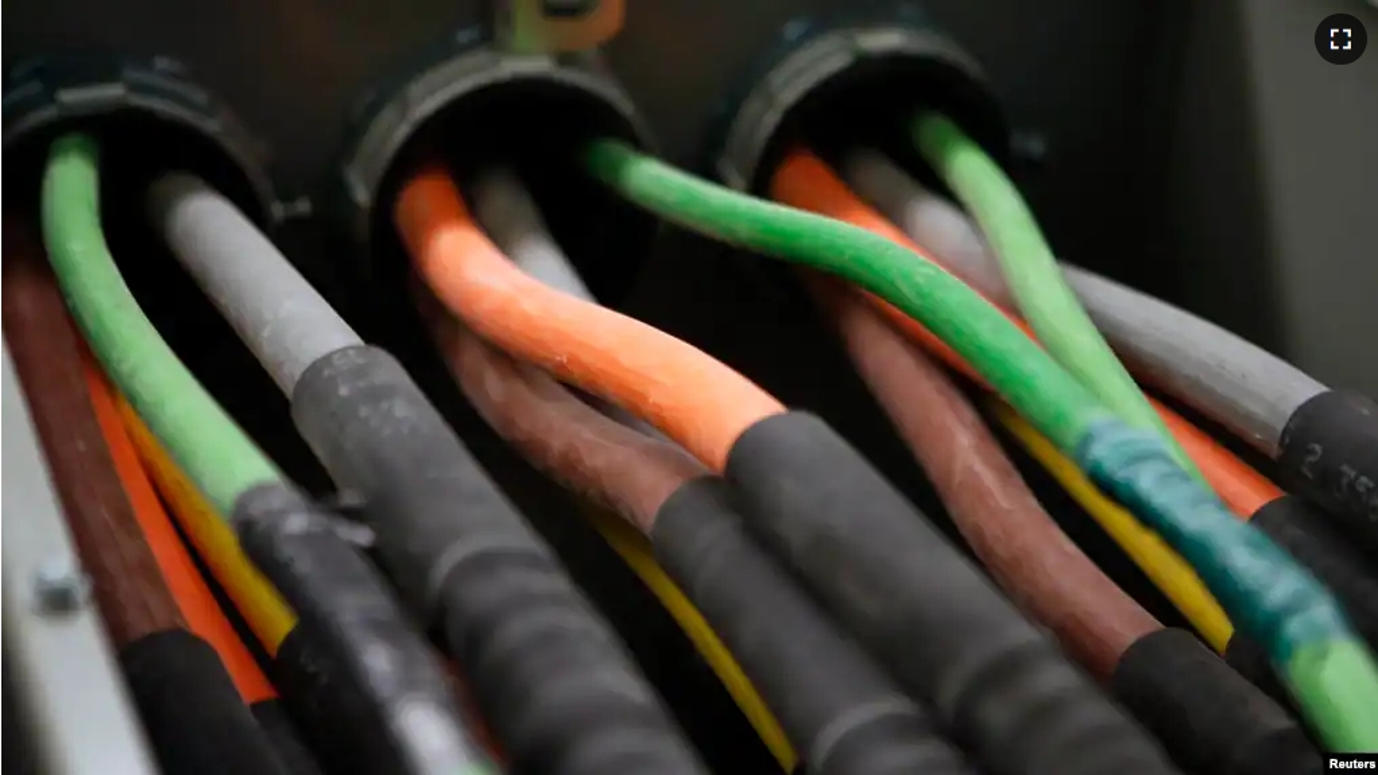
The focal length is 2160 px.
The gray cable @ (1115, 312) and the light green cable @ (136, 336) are 26 cm apart.
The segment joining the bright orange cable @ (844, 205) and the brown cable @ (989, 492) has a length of 12 cm.
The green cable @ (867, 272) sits 55 cm from the camera.
